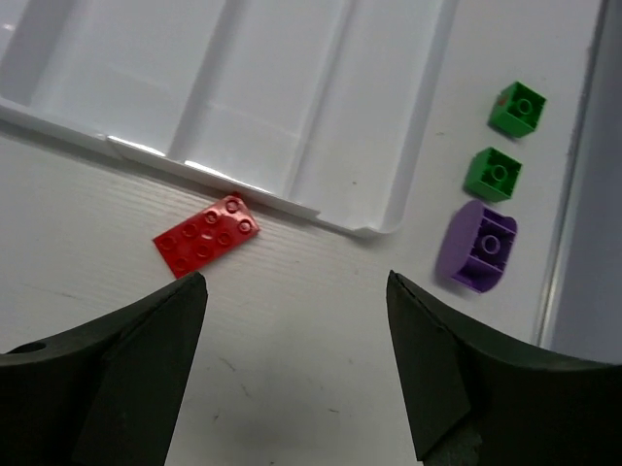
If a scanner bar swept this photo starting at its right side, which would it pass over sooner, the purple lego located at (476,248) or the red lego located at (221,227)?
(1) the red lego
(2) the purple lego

2

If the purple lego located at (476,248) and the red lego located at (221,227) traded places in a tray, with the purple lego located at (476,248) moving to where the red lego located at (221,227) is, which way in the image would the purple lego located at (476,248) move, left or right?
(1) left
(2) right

1

